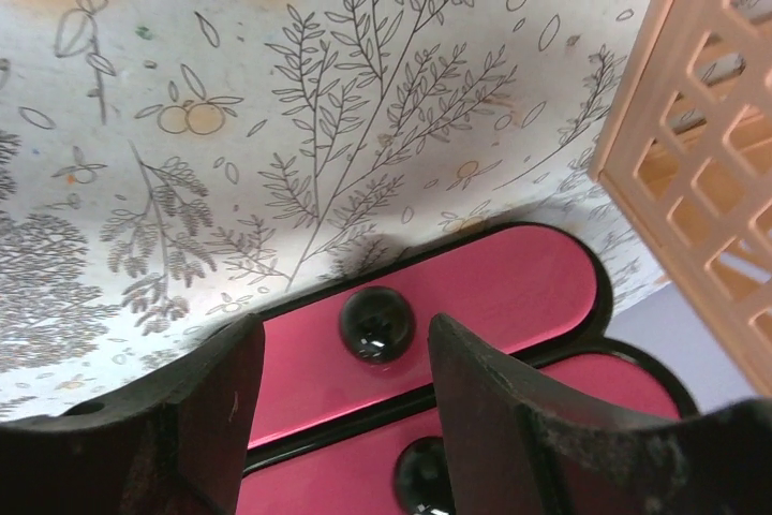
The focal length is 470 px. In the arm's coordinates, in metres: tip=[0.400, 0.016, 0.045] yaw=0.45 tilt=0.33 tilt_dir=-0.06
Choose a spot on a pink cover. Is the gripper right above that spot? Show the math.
Pink cover: pixel (511, 283)
Going straight down, the gripper lands at: (312, 218)
Offset right in the picture ≈ 0.073 m
Offset up in the picture ≈ -0.030 m
Picture right, in the arm's axes = (cos(yaw), sin(yaw)) = (cos(0.45), sin(0.45)) = (0.900, 0.435)
Picture up, in the arm's axes = (-sin(yaw), cos(yaw)) = (-0.435, 0.900)
Move = offset right * picture right + offset up * picture up = 0.073 * (0.900, 0.435) + (-0.030) * (-0.435, 0.900) = (0.079, 0.005) m
Goal = tip + move = (0.400, 0.016) + (0.079, 0.005) = (0.479, 0.021) m
Distance to move = sqrt(0.079^2 + 0.005^2) = 0.079 m
Lined up (within 0.02 m)? 0.079 >= 0.02, so no
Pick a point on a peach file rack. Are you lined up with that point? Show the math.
Peach file rack: pixel (695, 160)
Going straight down, the gripper lands at: (312, 218)
Offset right in the picture ≈ 0.112 m
Offset up in the picture ≈ 0.034 m
Picture right, in the arm's axes = (cos(yaw), sin(yaw)) = (cos(0.45), sin(0.45)) = (0.900, 0.435)
Picture up, in the arm's axes = (-sin(yaw), cos(yaw)) = (-0.435, 0.900)
Move = offset right * picture right + offset up * picture up = 0.112 * (0.900, 0.435) + 0.034 * (-0.435, 0.900) = (0.086, 0.079) m
Goal = tip + move = (0.400, 0.016) + (0.086, 0.079) = (0.486, 0.095) m
Distance to move = sqrt(0.086^2 + 0.079^2) = 0.117 m
Lined up (within 0.02 m)? 0.117 >= 0.02, so no
